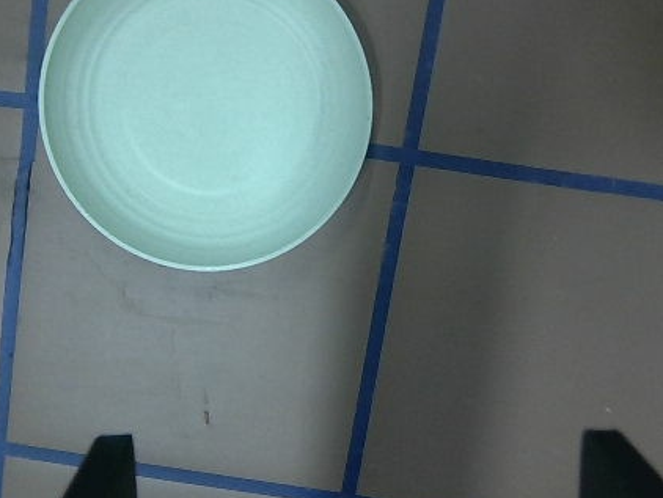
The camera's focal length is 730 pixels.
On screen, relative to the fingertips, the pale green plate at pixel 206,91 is higher.
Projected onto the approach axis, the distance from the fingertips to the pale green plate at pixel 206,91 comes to 30.7 cm.
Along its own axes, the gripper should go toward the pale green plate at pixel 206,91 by 6.9 cm left and 8.7 cm up.
